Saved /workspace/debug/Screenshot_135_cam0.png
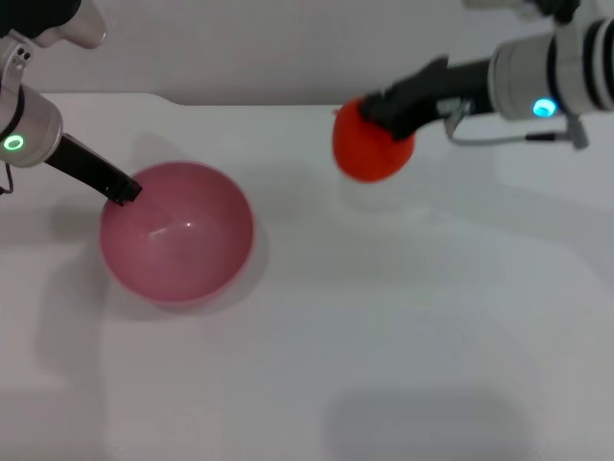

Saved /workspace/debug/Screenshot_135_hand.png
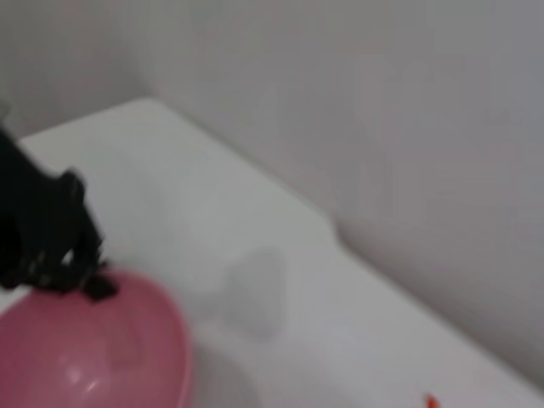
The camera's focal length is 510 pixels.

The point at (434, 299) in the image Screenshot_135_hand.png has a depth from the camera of 22.3 inches.
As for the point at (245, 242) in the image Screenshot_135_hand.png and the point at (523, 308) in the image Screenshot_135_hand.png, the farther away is the point at (245, 242) in the image Screenshot_135_hand.png.
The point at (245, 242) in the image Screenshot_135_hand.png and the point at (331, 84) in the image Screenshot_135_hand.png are 8.2 inches apart.
